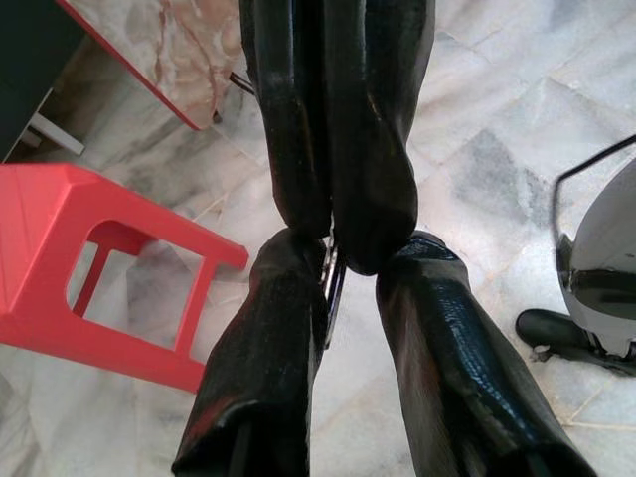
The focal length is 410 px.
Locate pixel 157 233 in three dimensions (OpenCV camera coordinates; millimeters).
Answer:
(-284, -9, 701)

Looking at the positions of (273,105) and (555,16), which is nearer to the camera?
(273,105)

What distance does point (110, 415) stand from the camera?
0.877 metres

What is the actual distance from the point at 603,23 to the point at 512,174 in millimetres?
412

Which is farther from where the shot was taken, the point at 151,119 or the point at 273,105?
the point at 151,119

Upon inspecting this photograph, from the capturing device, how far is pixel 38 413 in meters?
0.942

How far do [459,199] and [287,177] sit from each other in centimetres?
78.1

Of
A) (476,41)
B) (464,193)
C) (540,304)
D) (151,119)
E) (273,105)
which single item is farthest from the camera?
(151,119)

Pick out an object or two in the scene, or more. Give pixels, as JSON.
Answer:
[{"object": "thin metal ring", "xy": [331, 287]}]

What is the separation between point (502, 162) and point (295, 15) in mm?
832

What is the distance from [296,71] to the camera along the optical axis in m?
0.063

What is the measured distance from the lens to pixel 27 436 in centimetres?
92.8

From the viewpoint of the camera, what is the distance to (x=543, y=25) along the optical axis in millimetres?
900

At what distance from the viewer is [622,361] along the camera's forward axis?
561mm

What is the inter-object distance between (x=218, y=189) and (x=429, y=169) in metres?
0.513

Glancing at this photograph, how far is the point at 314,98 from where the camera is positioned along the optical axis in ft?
0.214

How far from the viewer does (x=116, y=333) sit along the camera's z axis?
0.642 meters

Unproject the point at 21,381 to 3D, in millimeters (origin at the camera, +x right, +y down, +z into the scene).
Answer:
(-744, 356, 999)
